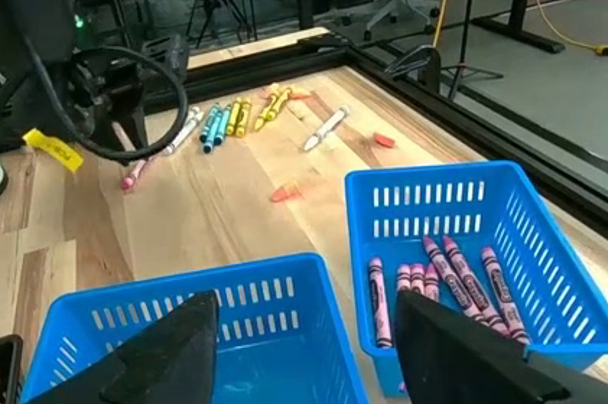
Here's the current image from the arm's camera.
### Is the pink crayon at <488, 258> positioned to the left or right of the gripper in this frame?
Right, as far as I can tell.

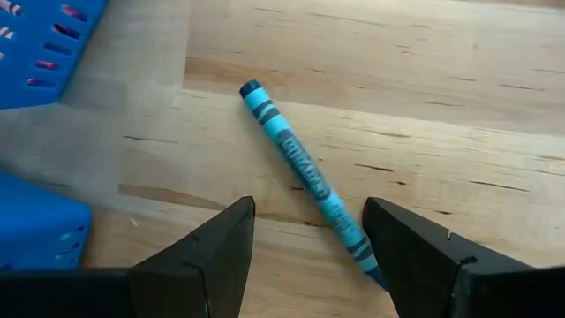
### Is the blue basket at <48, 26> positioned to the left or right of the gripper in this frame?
Left, as far as I can tell.

